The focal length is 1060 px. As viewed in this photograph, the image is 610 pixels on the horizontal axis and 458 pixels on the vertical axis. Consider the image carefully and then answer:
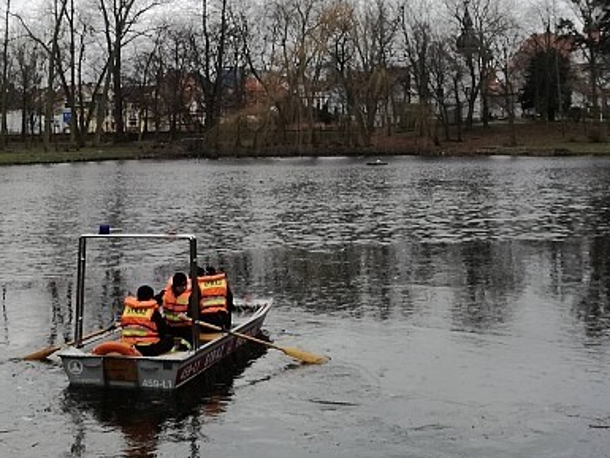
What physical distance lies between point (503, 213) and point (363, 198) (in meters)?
8.34

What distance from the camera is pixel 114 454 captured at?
11.1m

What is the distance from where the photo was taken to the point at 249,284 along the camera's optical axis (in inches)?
855

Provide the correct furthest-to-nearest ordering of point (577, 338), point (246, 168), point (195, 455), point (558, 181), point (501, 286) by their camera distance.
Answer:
point (246, 168) > point (558, 181) > point (501, 286) > point (577, 338) > point (195, 455)

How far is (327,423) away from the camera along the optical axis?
1202 cm

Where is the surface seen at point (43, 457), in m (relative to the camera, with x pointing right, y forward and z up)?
(-2.70, 10.98, -2.35)

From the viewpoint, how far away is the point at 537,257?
2503 cm

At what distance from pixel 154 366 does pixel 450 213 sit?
80.6ft

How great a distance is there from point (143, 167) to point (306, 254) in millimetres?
48814

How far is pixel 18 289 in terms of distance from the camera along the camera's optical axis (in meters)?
20.9

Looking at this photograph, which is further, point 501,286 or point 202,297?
point 501,286

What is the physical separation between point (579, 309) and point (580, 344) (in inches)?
112

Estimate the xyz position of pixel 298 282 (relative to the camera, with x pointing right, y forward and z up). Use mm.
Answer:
(-129, 21754, -1101)

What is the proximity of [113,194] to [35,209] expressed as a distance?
7.89 meters

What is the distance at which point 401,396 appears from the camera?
13078mm

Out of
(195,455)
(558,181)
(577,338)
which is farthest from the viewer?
(558,181)

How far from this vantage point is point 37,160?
76045 mm

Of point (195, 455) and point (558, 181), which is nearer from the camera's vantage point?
point (195, 455)

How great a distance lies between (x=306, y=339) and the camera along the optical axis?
16303 mm

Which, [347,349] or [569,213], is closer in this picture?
[347,349]

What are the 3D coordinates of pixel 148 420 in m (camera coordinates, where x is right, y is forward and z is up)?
(-1.79, 12.13, -2.18)

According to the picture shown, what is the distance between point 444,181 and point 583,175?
28.2 feet

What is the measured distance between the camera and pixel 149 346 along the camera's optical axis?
43.9 ft
